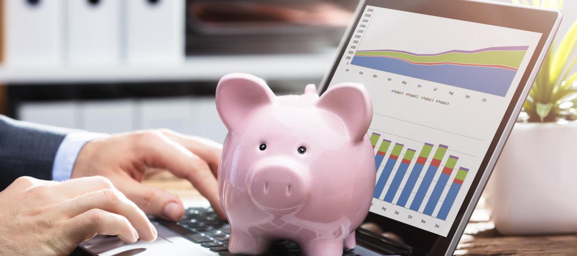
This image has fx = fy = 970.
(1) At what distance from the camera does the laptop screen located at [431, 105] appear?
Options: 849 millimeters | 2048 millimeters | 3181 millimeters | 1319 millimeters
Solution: 849 millimeters
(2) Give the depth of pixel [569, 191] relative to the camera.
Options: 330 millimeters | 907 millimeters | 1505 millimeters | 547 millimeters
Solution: 907 millimeters
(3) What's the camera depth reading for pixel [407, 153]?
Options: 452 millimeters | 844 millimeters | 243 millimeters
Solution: 844 millimeters
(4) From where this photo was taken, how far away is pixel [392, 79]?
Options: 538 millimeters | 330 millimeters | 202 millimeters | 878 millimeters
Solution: 878 millimeters
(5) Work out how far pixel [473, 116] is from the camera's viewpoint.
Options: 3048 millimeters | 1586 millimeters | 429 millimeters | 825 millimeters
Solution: 825 millimeters
